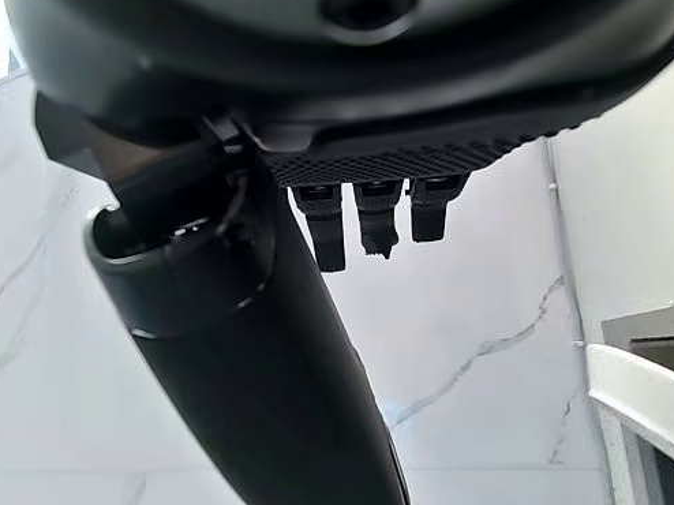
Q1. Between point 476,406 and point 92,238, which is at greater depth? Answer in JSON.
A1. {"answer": "point 476,406"}

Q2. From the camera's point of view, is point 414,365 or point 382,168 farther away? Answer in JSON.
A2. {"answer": "point 414,365"}

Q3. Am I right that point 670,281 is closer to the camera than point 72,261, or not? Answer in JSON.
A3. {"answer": true}

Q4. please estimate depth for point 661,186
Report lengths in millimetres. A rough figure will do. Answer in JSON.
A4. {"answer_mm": 314}

